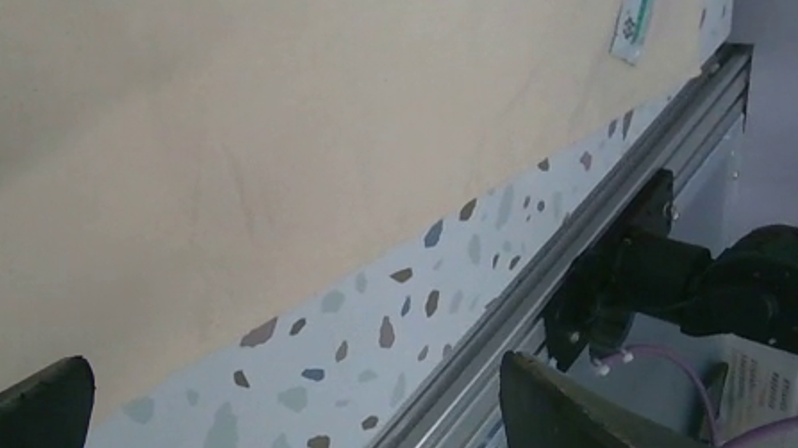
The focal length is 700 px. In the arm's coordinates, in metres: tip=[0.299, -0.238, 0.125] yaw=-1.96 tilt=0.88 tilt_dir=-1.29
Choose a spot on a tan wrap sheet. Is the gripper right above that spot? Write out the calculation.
Tan wrap sheet: pixel (111, 79)
Spot straight below the gripper: (69, 239)
Error right in the picture ~ 0.020 m
Error up in the picture ~ 0.048 m
Picture right, in the arm's axes = (cos(yaw), sin(yaw)) = (cos(-1.96), sin(-1.96)) = (-0.379, -0.925)
Picture up, in the arm's axes = (-sin(yaw), cos(yaw)) = (0.925, -0.379)
Move = error right * picture right + error up * picture up = 0.020 * (-0.379, -0.925) + 0.048 * (0.925, -0.379) = (0.037, -0.037) m
Goal = tip + move = (0.299, -0.238) + (0.037, -0.037) = (0.336, -0.275) m
Length of the move = sqrt(0.037**2 + (-0.037)**2) = 0.052 m
Lined up (within 0.02 m)? 0.052 >= 0.02, so no
